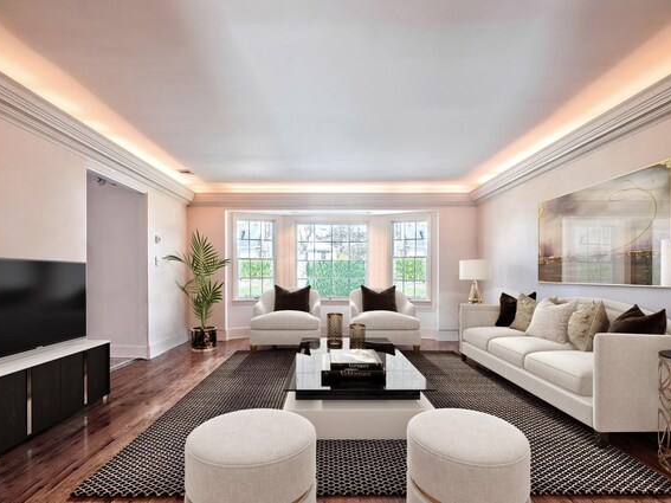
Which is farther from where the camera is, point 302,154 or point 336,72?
point 302,154

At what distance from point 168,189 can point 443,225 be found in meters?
4.38

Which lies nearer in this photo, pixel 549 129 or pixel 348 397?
pixel 348 397

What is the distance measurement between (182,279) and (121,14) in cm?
475

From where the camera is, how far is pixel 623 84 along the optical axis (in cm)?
303

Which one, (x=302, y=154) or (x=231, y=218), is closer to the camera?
(x=302, y=154)

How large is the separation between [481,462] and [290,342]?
4.13m

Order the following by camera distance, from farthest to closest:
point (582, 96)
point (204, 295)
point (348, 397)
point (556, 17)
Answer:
point (204, 295)
point (582, 96)
point (348, 397)
point (556, 17)

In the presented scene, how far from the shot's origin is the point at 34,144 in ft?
10.3

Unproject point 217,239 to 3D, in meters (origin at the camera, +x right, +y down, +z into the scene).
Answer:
(-1.99, -0.20, 6.60)

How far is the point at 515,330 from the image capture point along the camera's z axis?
14.3 feet

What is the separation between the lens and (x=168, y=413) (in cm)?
311

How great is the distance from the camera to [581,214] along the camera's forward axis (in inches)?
157

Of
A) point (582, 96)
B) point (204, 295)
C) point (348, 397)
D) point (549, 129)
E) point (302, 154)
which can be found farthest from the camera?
point (204, 295)

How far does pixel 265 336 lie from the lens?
5.50 metres

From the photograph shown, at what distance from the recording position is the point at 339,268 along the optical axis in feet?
24.2

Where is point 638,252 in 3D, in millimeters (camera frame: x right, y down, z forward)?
(2452, 9, 3269)

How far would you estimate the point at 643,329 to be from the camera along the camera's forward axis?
8.99 ft

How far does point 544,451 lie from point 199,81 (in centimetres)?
340

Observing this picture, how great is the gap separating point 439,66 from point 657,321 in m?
2.26

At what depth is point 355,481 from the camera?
2.12 metres

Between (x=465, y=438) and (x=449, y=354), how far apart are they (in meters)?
3.88

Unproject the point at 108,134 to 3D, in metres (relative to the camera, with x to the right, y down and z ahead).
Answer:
(-2.36, -1.22, 4.06)
